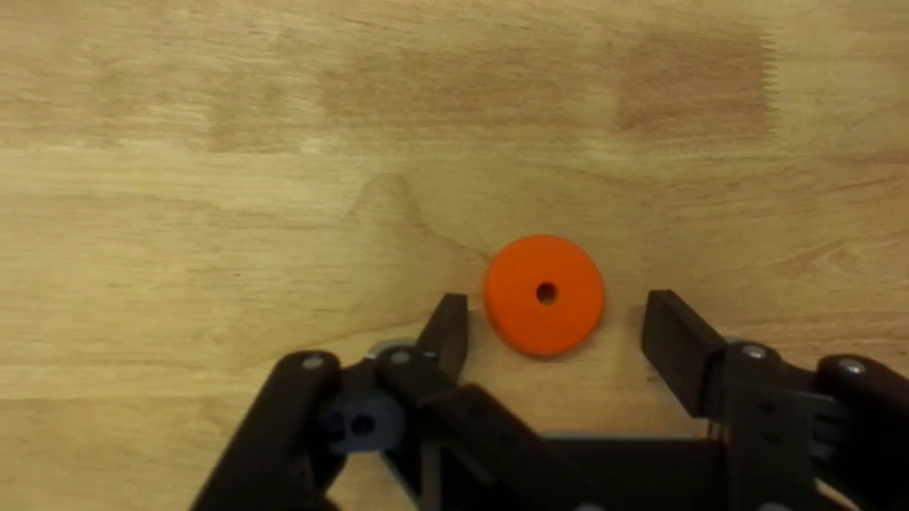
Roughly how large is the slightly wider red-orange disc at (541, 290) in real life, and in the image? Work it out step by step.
Physical span ≈ 3.6 cm
Edge pixels: (516, 240), (570, 347)
Span in the image = √((570 - 516)² + (347 - 240)²) = 120 px
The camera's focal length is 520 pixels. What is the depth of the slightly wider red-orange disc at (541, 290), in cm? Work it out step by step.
Distance = focal length · physical span / span in the image = 520 · 3.6 / 120 = 15.6 cm
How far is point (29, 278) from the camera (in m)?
0.16
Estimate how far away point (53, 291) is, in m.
0.16
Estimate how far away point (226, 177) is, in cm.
16.8
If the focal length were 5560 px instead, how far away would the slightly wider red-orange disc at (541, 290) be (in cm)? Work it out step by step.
Distance = focal length · physical span / span in the image = 5560 · 3.6 / 120 = 166.8 cm
